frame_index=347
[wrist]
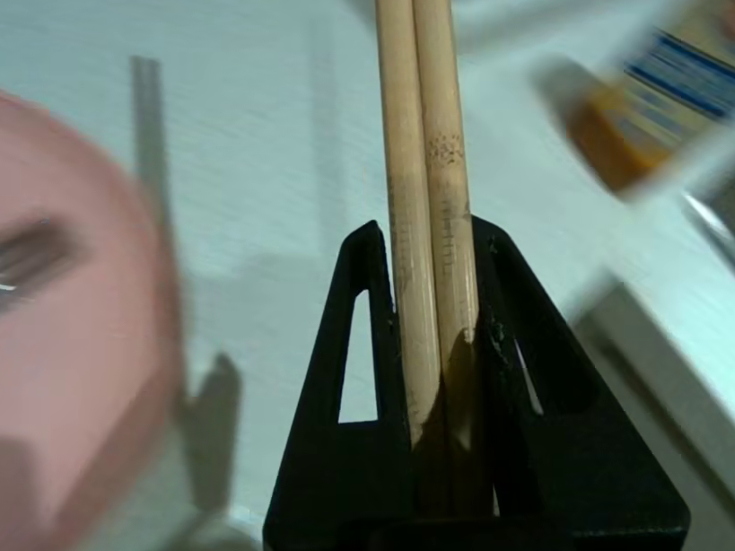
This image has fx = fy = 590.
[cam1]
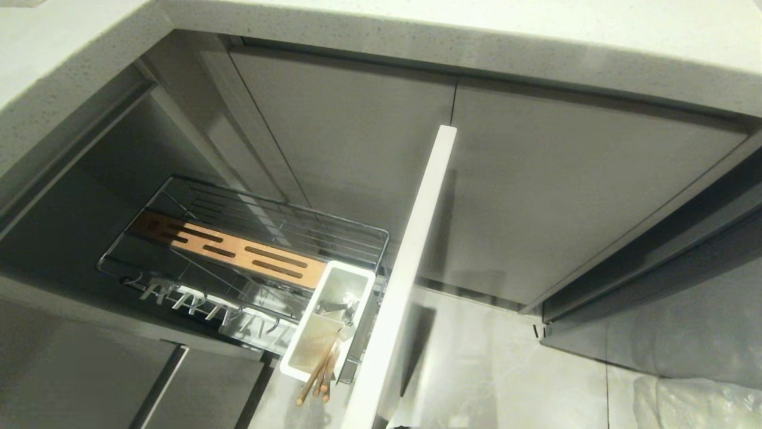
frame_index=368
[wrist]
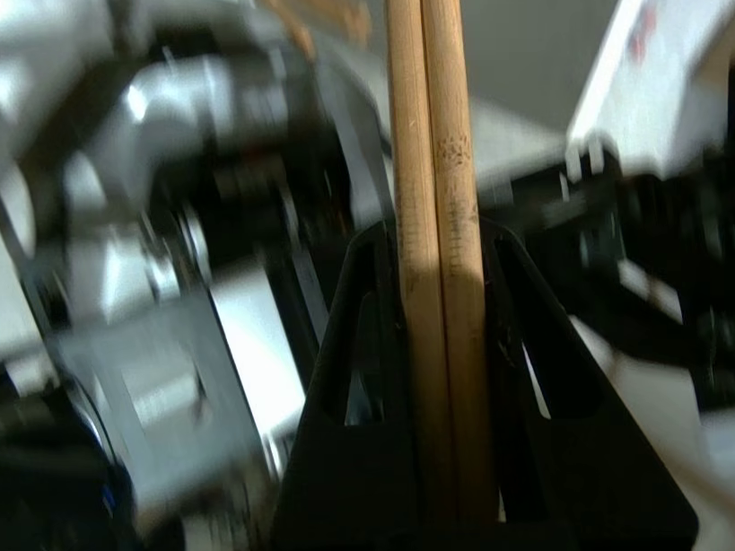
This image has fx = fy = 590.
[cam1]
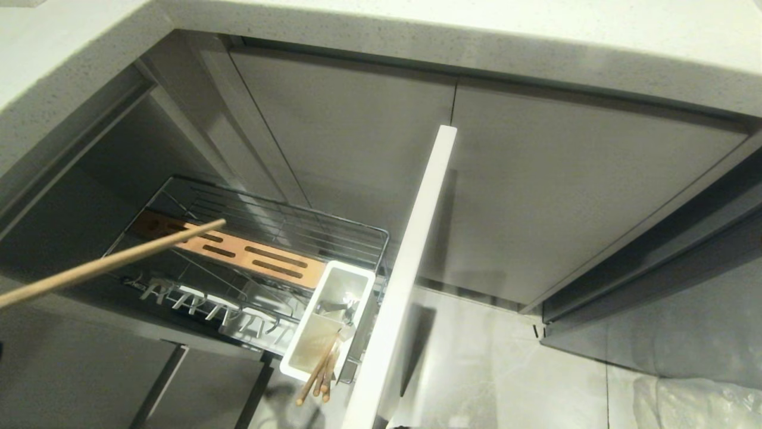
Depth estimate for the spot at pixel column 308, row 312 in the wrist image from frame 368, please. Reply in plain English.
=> The camera is 51.5 cm from the spot at pixel column 308, row 312 in the wrist image from frame 368.
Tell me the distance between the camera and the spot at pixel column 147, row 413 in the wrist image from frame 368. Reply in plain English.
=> It's about 46.1 cm away.
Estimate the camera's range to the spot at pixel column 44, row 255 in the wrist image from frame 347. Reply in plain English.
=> Somewhere near 23.1 cm.
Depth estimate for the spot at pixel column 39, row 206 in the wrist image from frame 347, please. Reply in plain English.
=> Looks like 23.5 cm.
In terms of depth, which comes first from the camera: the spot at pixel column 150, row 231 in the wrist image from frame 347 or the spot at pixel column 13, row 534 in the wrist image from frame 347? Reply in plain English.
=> The spot at pixel column 13, row 534 in the wrist image from frame 347, it seems.
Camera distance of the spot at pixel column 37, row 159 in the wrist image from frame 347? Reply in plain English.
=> It's 23.8 cm away.
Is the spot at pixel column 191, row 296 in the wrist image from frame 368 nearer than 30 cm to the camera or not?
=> no
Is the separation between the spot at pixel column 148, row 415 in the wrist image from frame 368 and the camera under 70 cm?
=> yes
